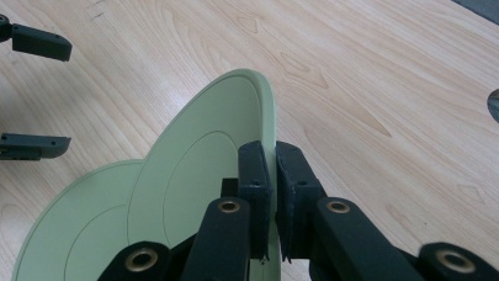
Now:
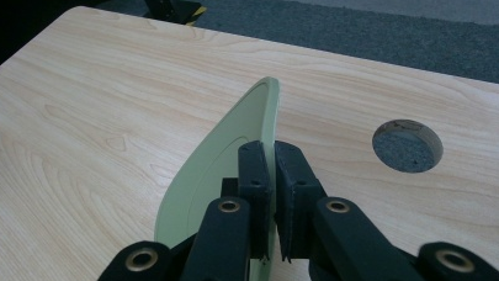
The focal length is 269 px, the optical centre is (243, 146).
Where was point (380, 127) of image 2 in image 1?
[497, 89]
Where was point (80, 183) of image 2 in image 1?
[211, 46]
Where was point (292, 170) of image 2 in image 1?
on the gripper
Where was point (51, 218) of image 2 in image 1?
[181, 67]
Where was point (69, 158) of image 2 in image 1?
[200, 22]
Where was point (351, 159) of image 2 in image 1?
[464, 106]
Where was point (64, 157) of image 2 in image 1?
[195, 19]
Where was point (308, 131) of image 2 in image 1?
[431, 71]
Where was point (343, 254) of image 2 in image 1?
on the gripper
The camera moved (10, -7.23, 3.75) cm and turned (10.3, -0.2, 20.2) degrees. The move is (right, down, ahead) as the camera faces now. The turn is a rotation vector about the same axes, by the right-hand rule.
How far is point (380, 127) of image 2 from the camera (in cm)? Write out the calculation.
In image 1: (497, 89)
Lens distortion: small
Corrected for the turn = (497, 89) rotated by (-10.3, 0.2, -20.2) degrees = (461, 57)
Shift in x = 461 − 380 = 81 px
Pixels from centre = 461 − 243 = 218 px
Depth = (focal length × move right − pixels from centre × move ahead) ÷ shift = (269 × 10 − 218 × 3.75) ÷ 81 = (2690 − 817.5) ÷ 81 = 1872.5 ÷ 81 = 23.1 cm
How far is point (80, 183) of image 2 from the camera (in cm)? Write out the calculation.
In image 1: (211, 46)
Lens distortion: small
Corrected for the turn = (211, 46) rotated by (-10.3, 0.2, -20.2) degrees = (190, 113)
Shift in x = 190 − 80 = 110 px
Pixels from centre = 190 − 243 = -53 px
Depth = (focal length × move right − pixels from centre × move ahead) ÷ shift = (269 × 10 − (-53) × 3.75) ÷ 110 = (2690 − (-198.75)) ÷ 110 = 2888.75 ÷ 110 = 26.3 cm
